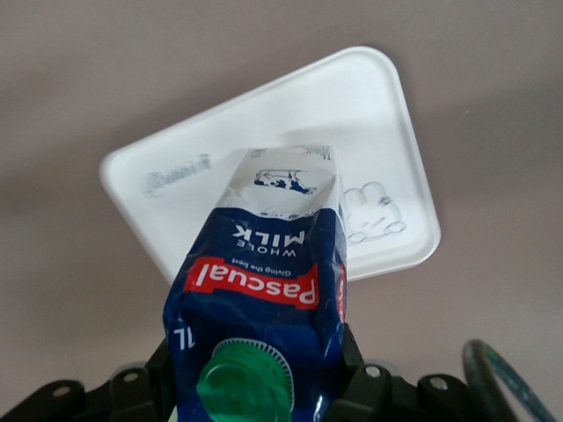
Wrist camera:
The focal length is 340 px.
* **distance between the tray at pixel x=352, y=114 and the point at x=419, y=38:** 76 mm
* **distance between the point at x=294, y=232 and the milk at pixel x=264, y=280:** 35 mm
* **distance between the point at x=282, y=176 and the point at x=400, y=129:** 147 mm
* **distance between the point at x=393, y=312 and the point at x=472, y=45:** 290 mm
* **depth of the tray at pixel x=352, y=114:** 294 mm
* **the point at x=419, y=38 to the milk at pixel x=264, y=280 depth separation:** 139 mm
* **which nearer the point at x=400, y=129 or the point at x=294, y=232:** the point at x=294, y=232
* **the point at x=415, y=361 distance from lens:** 442 mm
